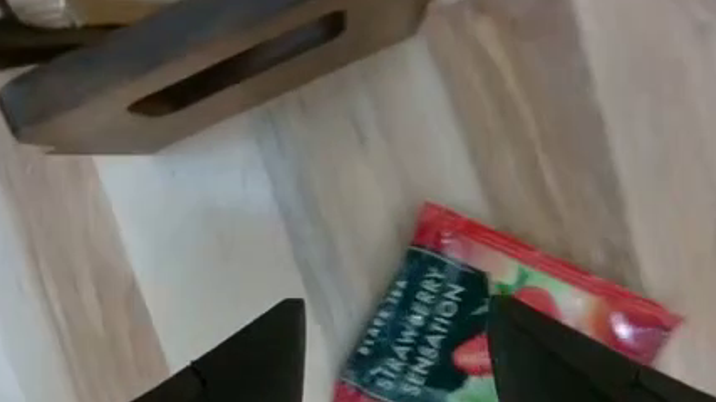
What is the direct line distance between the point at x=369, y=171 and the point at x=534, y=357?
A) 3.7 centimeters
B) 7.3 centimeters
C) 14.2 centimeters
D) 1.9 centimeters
B
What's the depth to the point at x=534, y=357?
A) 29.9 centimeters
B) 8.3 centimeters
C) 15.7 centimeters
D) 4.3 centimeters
B
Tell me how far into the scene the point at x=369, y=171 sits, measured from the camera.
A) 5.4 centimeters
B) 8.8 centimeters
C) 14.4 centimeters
C
